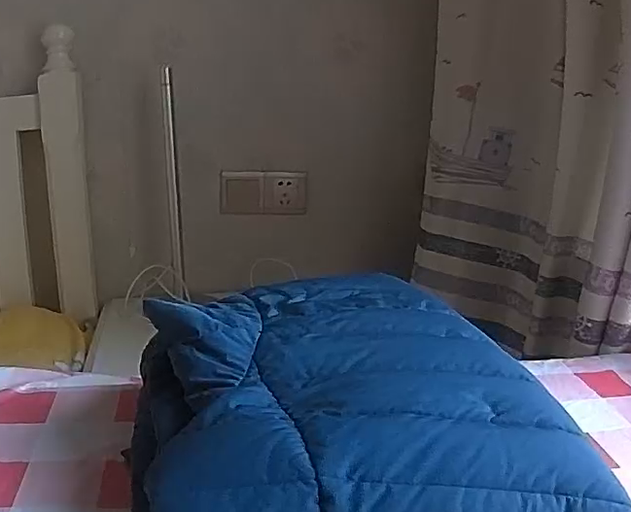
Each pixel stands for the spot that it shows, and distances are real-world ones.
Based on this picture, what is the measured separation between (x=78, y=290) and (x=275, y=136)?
1.594 feet

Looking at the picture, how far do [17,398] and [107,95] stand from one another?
2.483 ft

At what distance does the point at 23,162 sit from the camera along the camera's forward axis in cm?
102.4

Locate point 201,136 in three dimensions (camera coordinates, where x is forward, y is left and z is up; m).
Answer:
(1.131, 0.210, 0.233)

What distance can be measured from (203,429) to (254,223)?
95.7 cm

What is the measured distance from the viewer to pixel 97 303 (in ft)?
3.698

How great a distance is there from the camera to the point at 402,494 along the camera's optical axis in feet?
0.723

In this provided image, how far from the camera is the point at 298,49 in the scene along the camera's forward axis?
114.1 centimetres

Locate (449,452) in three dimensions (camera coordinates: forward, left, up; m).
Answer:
(0.244, -0.060, -0.081)

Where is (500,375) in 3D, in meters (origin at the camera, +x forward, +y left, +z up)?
(0.327, -0.107, -0.063)

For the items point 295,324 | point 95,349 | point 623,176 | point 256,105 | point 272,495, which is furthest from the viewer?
point 256,105

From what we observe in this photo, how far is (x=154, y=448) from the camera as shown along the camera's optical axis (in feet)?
1.009

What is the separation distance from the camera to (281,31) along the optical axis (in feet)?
3.692

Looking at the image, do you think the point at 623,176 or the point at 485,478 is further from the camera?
the point at 623,176

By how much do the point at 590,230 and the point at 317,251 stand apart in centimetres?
61.0

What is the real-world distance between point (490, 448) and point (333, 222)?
0.992m

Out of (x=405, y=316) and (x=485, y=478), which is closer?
(x=485, y=478)

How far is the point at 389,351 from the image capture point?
1.108 ft

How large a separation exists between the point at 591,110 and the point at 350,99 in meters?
0.562

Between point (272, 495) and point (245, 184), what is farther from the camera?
point (245, 184)

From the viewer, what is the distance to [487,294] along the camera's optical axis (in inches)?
37.90

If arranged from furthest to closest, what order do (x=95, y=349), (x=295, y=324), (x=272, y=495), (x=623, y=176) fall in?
(x=95, y=349), (x=623, y=176), (x=295, y=324), (x=272, y=495)

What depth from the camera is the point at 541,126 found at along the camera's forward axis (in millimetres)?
884
